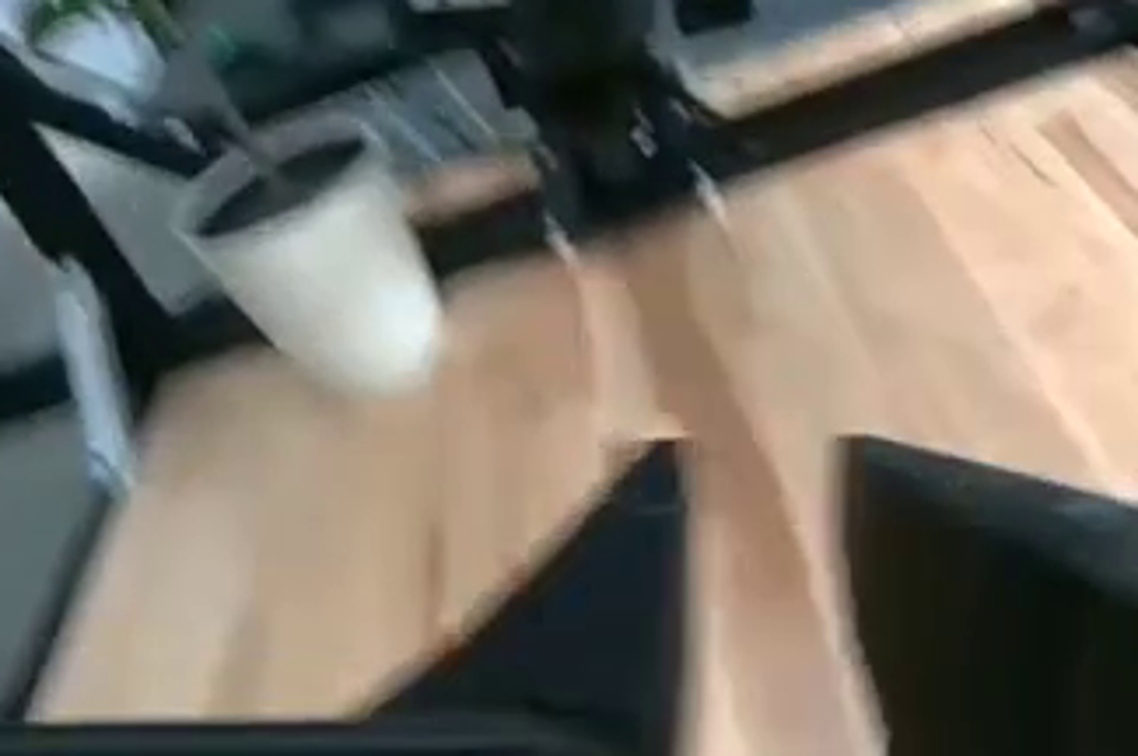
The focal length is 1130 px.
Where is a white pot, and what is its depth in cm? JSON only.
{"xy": [316, 264], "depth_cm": 64.5}
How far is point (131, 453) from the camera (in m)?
0.751
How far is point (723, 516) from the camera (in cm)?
54.5
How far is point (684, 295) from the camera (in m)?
0.703
